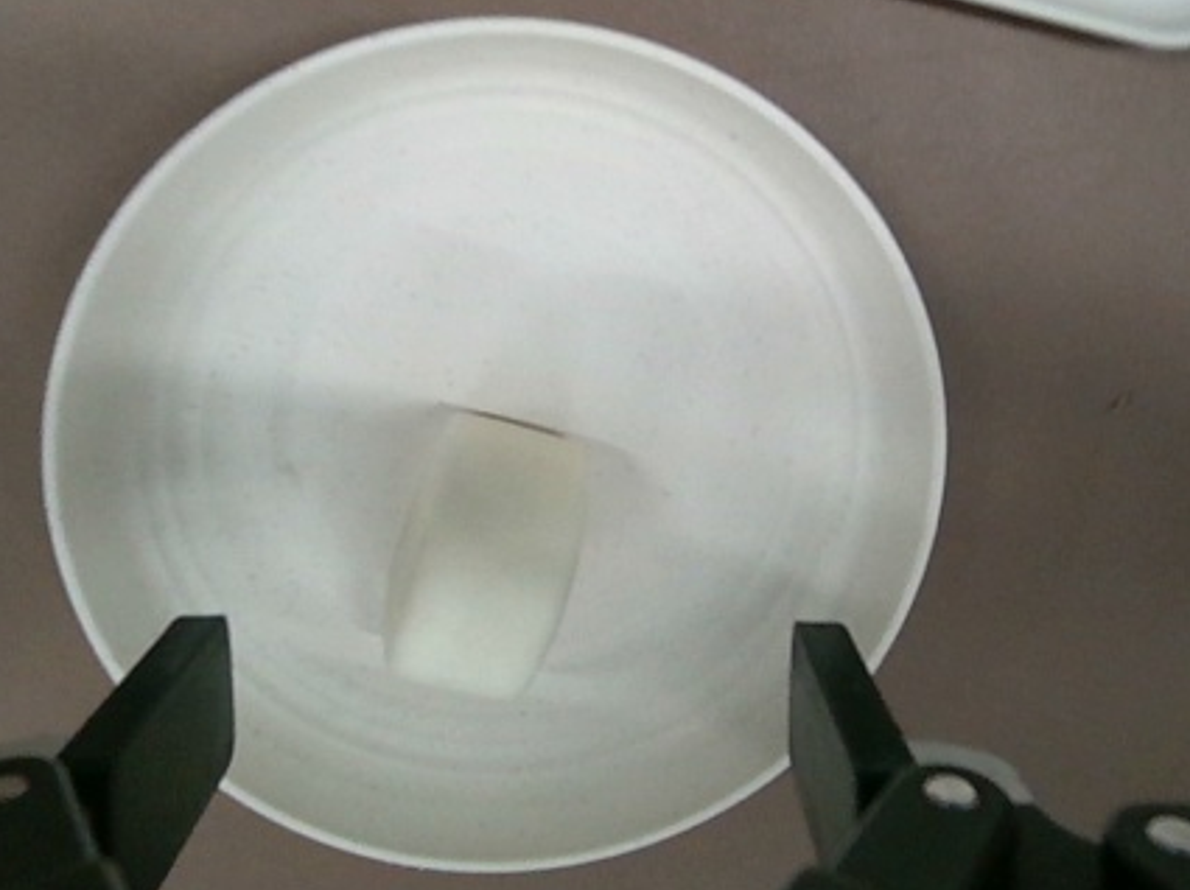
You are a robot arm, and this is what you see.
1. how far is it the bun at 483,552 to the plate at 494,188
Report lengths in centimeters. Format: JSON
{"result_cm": 8.0}
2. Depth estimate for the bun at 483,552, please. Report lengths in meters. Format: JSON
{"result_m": 0.227}
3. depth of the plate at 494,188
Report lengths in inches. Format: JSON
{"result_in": 9.7}
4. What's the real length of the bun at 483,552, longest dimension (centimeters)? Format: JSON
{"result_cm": 6.1}
